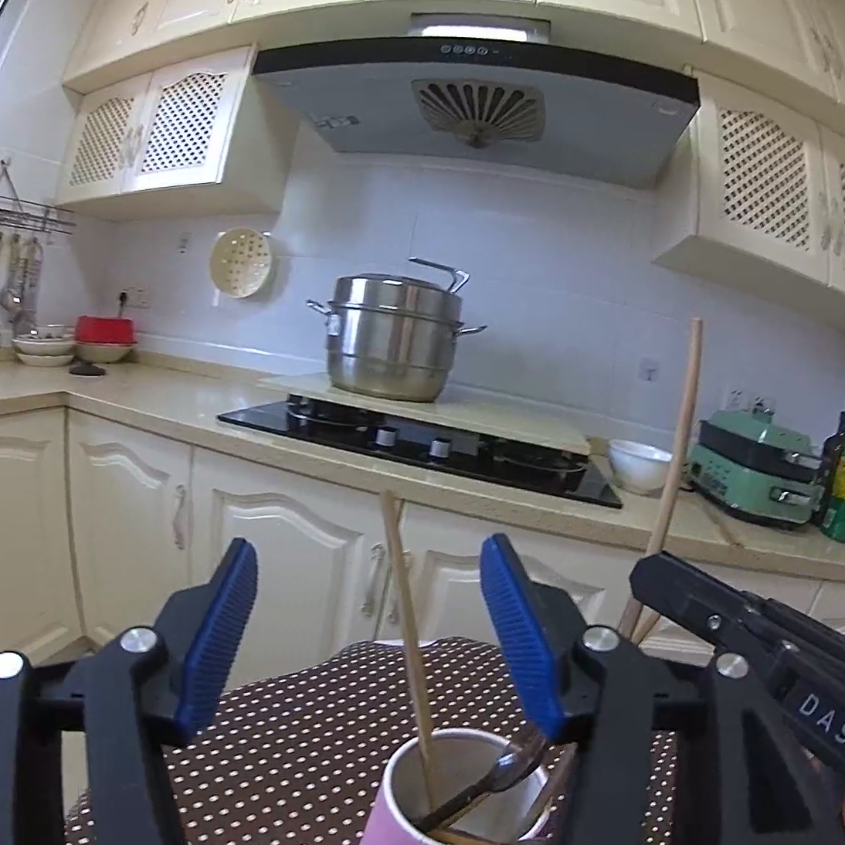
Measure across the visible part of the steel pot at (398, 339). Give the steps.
True size ≈ 28.6 cm
Edges: (327, 357), (461, 317)
Apparent size = sqrt((461 - 327)^2 + (357 - 317)^2) = 140 px
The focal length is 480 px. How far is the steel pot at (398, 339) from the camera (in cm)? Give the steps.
Distance from the camera = focal length * true size / apparent size = 480 * 28.6 / 140 = 98.1 cm
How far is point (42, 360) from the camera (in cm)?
119.9
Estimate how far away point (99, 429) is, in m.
0.915
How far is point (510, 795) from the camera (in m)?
0.171
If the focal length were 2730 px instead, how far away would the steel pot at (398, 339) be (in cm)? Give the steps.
Distance from the camera = focal length * true size / apparent size = 2730 * 28.6 / 140 = 557.7 cm
